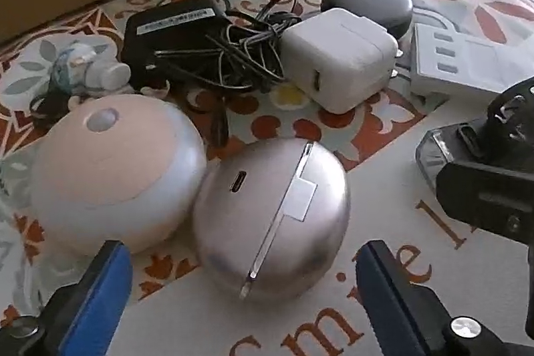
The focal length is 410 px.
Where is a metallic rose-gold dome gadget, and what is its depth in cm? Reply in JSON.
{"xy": [270, 220], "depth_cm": 12.3}
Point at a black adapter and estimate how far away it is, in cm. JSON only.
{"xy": [175, 36], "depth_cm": 18.4}
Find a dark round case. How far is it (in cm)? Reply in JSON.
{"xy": [367, 3], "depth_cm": 20.7}
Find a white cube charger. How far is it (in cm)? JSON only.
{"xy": [340, 66], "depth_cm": 17.0}
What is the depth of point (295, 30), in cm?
18.7
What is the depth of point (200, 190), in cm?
14.3
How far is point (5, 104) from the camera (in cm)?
20.6
